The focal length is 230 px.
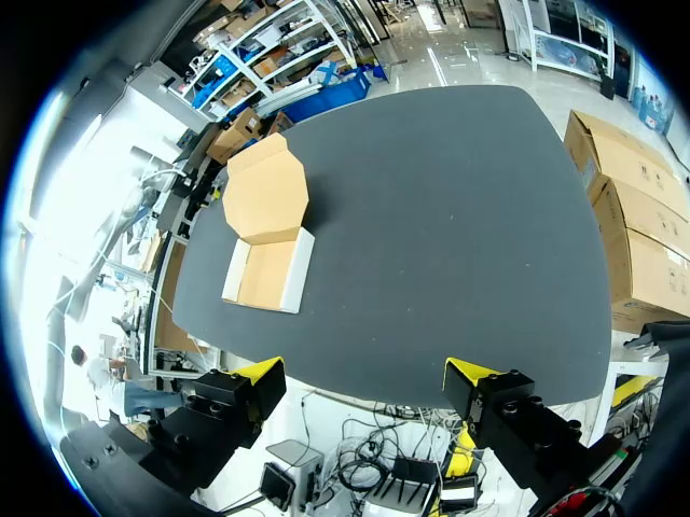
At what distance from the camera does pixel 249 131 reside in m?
1.669

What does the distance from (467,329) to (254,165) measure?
459mm

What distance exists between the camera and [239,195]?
16.12 inches

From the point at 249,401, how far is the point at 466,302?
0.893ft

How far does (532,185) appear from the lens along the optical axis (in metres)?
0.268

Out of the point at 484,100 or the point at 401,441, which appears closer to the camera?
the point at 484,100

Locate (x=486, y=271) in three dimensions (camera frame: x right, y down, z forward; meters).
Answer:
(0.168, -0.005, 0.271)

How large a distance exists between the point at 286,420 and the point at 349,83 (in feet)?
9.425

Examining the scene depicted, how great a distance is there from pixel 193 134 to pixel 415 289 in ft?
12.573

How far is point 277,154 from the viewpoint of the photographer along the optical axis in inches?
13.56

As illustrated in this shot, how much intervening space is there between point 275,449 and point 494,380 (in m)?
1.205

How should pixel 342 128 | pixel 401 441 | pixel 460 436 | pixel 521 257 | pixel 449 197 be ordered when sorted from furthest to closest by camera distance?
pixel 401 441 → pixel 460 436 → pixel 342 128 → pixel 449 197 → pixel 521 257

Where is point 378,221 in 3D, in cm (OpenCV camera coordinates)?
(2.9, -8.9, 36.6)

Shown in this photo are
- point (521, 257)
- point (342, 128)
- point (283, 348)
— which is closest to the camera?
point (521, 257)

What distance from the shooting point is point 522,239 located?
0.258 meters

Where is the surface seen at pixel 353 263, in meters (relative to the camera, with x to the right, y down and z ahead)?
(-0.013, -0.019, 0.361)

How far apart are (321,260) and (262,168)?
0.698ft

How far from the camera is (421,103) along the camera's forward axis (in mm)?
426

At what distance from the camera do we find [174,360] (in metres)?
1.777

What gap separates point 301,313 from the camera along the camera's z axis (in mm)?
374

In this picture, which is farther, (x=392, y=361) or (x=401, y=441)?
(x=401, y=441)

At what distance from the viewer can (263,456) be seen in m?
1.110

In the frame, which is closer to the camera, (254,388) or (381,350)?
(254,388)
